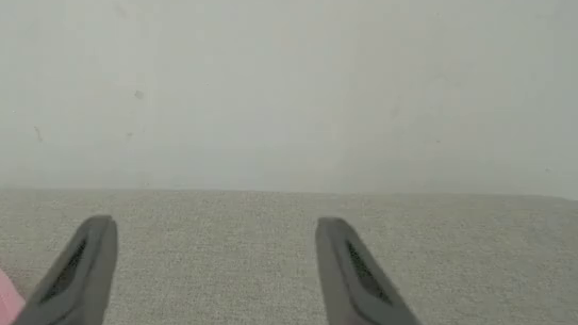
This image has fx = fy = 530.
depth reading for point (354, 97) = 0.565 metres.
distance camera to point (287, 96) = 0.561 metres.
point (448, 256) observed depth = 0.387 metres.
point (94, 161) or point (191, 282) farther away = Point (94, 161).
